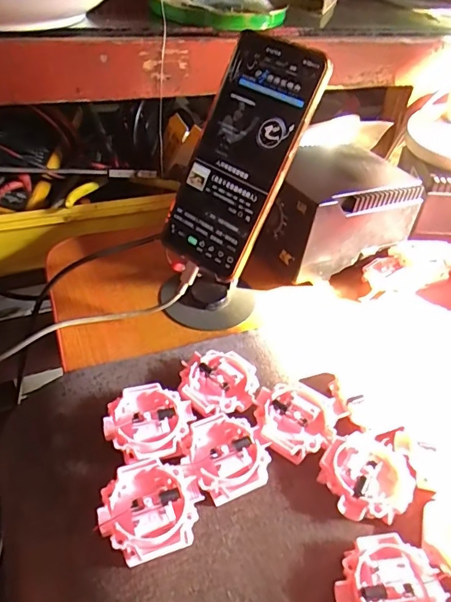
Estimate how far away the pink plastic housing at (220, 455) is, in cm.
29.8
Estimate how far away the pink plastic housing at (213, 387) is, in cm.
33.8
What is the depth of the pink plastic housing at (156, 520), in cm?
26.8
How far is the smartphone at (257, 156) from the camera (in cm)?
35.1
